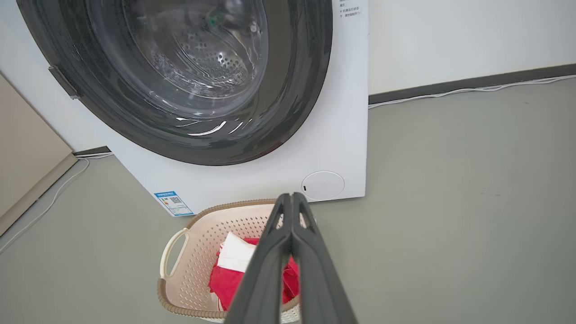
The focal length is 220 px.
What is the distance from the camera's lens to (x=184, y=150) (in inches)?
18.59

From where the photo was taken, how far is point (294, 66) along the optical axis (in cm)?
34.5

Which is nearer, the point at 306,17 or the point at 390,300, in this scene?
the point at 306,17

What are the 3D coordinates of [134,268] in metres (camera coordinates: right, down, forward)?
(-0.436, 0.305, 0.618)

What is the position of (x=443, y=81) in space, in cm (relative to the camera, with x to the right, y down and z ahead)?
(58.0, -29.7, 81.0)

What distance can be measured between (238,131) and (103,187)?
3.011 ft

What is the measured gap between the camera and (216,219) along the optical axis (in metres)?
0.530

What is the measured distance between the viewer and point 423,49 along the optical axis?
736 millimetres

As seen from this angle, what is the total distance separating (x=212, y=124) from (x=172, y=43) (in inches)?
6.35

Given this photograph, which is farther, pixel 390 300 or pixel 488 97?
pixel 488 97

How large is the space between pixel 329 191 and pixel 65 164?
141.0 cm

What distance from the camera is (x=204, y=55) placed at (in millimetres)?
412

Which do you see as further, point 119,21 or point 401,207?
point 401,207

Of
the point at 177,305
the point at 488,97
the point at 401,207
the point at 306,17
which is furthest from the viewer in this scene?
the point at 488,97

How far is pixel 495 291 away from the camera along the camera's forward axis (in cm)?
39.0

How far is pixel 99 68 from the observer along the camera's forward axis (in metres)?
0.384

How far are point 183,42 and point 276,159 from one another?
0.291 m

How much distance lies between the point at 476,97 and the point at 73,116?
1.756 m

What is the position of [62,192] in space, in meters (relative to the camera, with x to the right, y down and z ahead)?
(-1.095, 0.149, 1.030)

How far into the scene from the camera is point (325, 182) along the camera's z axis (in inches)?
21.85

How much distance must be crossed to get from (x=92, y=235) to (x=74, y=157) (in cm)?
72.0

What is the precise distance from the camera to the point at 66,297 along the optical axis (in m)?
0.598

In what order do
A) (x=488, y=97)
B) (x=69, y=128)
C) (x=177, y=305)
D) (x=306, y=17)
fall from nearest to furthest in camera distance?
(x=306, y=17), (x=177, y=305), (x=488, y=97), (x=69, y=128)
